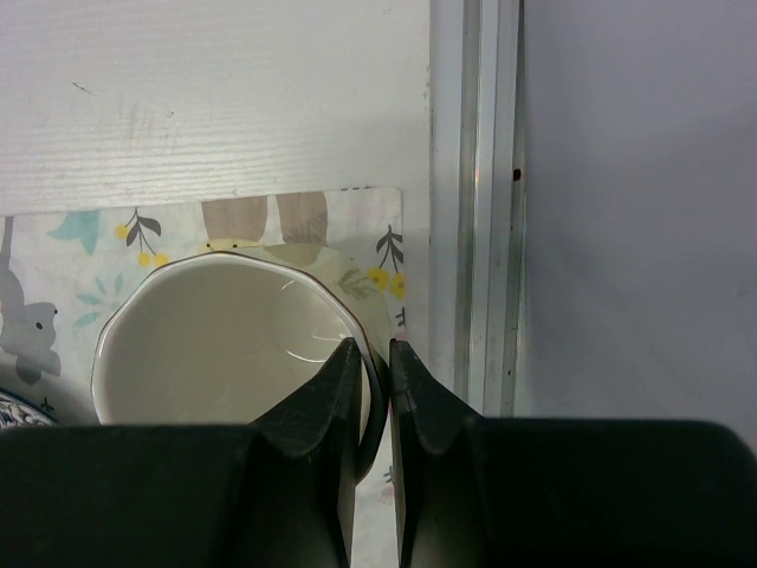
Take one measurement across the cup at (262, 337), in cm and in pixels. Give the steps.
Real size ≈ 7.2 cm
Edge pixels: (99, 340), (366, 336)
Apparent size = √((366 - 99)² + (340 - 336)²) = 267 px
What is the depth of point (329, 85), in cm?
23.6
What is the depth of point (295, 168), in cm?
24.2
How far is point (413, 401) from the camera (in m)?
0.09
